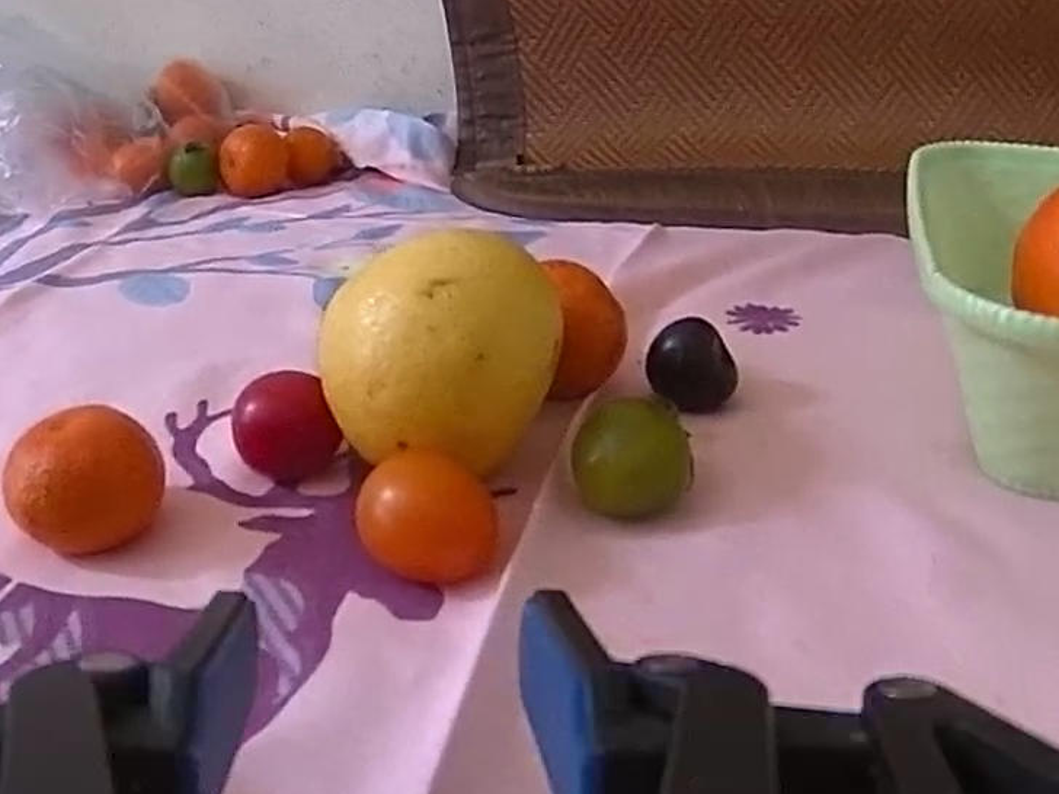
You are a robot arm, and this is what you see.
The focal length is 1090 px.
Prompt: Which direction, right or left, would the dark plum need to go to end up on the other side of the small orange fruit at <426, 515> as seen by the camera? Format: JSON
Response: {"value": "left"}

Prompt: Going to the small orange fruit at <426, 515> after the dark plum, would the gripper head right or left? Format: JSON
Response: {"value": "left"}

